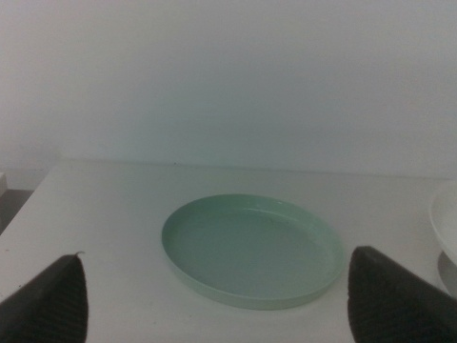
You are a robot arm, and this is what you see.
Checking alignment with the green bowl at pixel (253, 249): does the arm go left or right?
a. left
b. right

b.

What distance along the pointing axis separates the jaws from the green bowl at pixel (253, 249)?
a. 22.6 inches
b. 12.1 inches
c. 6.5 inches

b.

